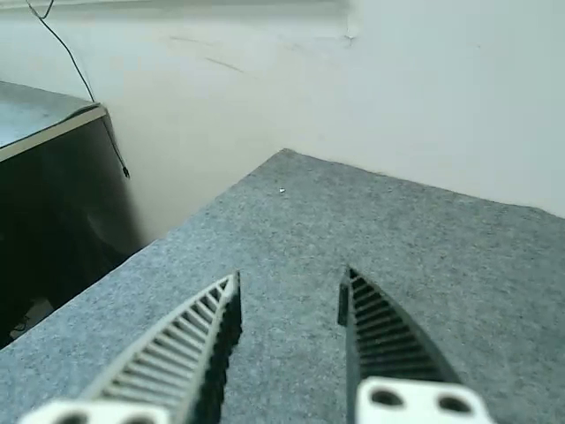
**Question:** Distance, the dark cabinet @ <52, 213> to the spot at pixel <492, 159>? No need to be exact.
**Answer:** About 45 in apart.

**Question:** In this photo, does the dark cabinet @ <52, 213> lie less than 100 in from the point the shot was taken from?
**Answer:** yes

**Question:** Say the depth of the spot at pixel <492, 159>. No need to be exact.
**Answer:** Close to 18 in.

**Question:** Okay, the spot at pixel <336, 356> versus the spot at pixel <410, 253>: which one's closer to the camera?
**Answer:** The spot at pixel <336, 356>.

